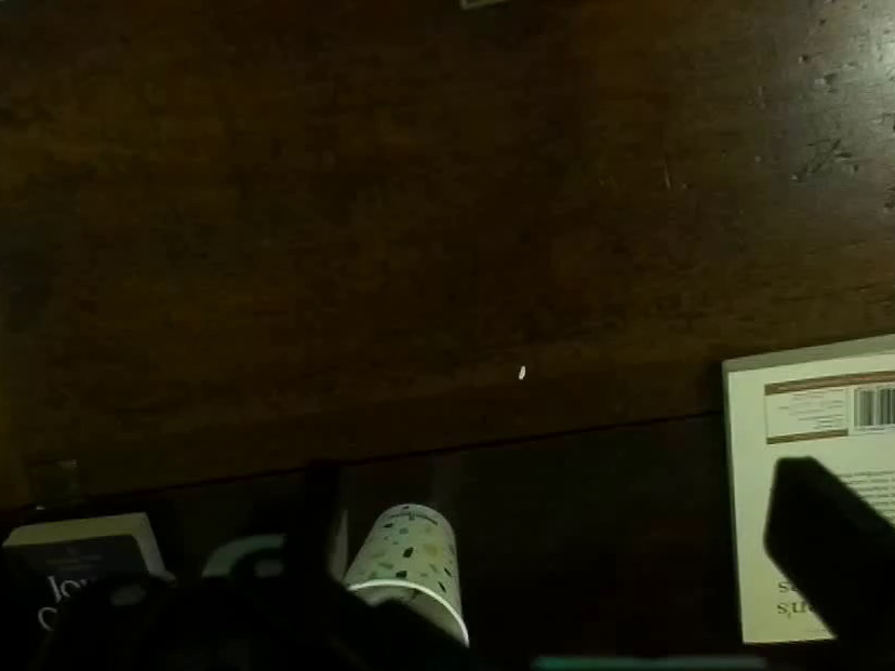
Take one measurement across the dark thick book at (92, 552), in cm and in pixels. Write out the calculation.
Physical size ≈ 10.6 cm
Edge pixels: (24, 584), (150, 526)
Size in pixels = √((150 - 24)² + (584 - 526)²) = 139 px
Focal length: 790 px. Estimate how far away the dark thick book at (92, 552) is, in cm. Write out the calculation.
Distance from the camera = focal length × physical size / size in pixels = 790 × 10.6 / 139 = 60.2 cm
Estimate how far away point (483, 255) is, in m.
0.485
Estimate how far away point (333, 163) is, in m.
0.477
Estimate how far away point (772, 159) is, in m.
0.446
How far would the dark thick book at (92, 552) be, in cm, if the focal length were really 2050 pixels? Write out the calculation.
Distance from the camera = focal length × physical size / size in pixels = 2050 × 10.6 / 139 = 156.3 cm
